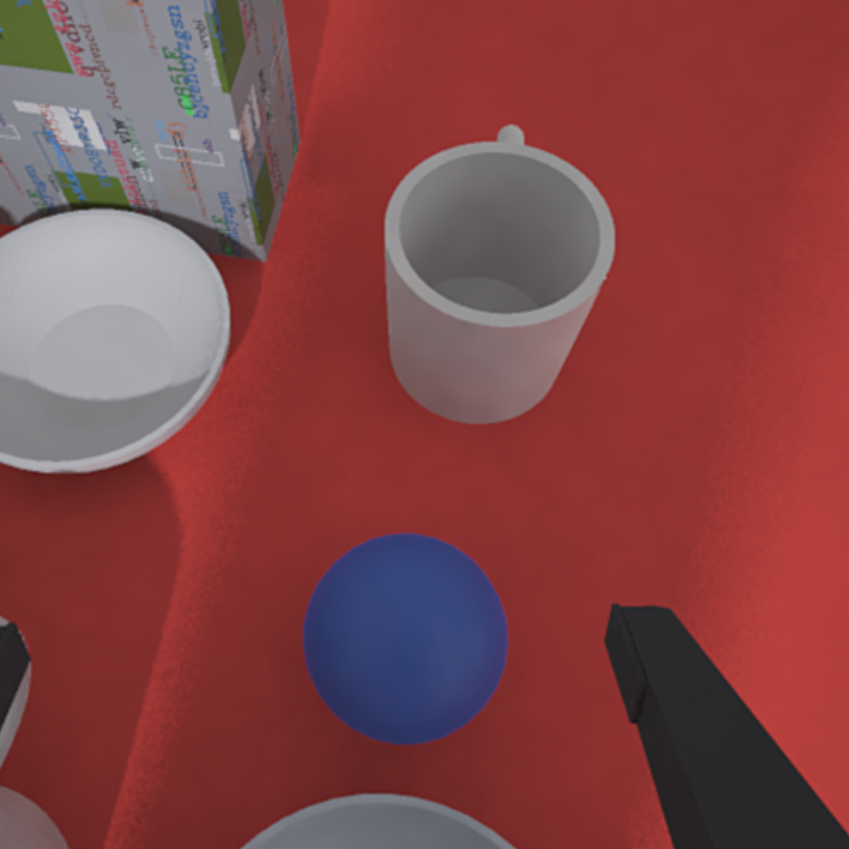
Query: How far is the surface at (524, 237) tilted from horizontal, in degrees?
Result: Approximately 88°.
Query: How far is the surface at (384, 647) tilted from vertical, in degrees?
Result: Approximately 68°.
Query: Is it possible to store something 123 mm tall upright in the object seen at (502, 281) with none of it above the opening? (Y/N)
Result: N.
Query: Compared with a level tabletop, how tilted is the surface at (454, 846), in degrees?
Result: Approximately 50°.
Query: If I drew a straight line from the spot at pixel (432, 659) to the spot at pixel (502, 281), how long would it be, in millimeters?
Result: Approximately 178 mm.
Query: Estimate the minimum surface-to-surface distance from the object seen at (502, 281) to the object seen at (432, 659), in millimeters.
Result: Approximately 60 mm.
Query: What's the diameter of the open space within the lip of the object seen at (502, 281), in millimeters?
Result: Approximately 66 mm.
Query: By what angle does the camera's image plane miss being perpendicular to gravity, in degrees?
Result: Approximately 25°.
